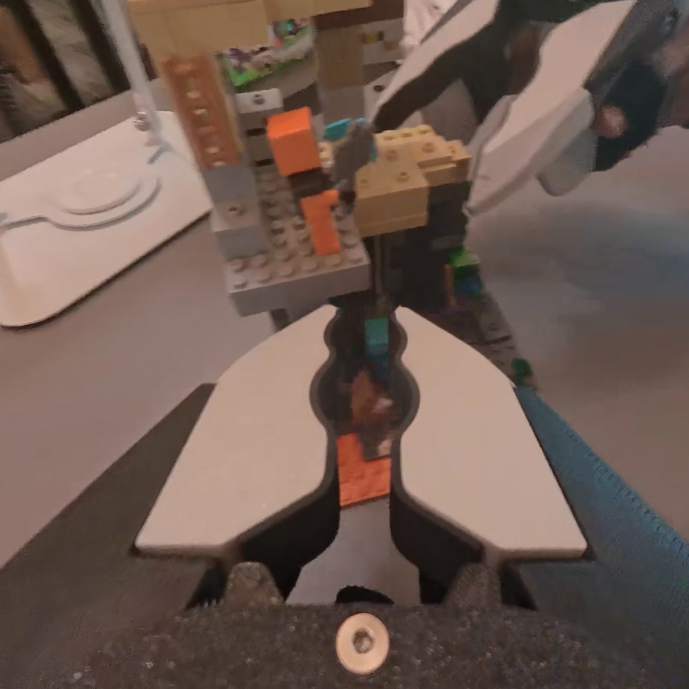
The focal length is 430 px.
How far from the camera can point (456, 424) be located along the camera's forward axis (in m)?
0.08

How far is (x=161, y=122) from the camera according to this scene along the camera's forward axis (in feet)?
1.21

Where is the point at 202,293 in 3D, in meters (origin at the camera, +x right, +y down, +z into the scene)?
(-0.088, -0.033, 0.282)

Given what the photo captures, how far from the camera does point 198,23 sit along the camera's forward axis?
115 mm

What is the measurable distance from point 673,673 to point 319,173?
137 mm

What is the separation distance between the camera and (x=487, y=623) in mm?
50

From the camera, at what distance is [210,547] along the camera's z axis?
0.06 metres

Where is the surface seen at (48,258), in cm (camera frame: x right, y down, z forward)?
(-19.8, -5.9, 30.7)

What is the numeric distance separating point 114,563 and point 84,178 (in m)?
0.37

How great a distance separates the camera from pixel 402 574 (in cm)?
17.9

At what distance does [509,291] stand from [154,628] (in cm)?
25.3

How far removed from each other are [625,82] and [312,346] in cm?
17.4

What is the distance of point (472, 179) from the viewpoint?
16.9 centimetres

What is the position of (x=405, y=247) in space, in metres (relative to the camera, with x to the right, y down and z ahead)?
(0.033, -0.051, 0.225)

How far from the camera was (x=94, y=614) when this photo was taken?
0.186 feet

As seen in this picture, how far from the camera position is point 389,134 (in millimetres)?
190

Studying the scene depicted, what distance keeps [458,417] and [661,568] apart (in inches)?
1.51
